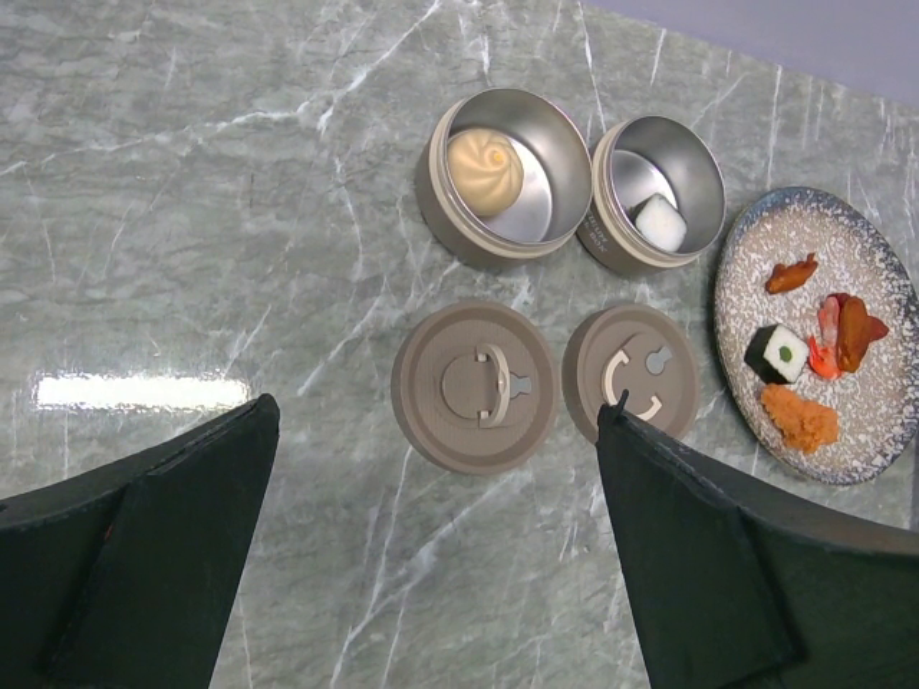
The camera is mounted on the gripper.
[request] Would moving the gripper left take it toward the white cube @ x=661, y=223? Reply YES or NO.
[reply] NO.
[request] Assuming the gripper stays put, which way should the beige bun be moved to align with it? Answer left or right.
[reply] Left.
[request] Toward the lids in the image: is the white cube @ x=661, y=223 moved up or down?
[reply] Down.
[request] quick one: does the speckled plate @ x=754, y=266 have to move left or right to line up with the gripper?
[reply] Left.
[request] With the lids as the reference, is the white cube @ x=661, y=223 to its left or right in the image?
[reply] Right.
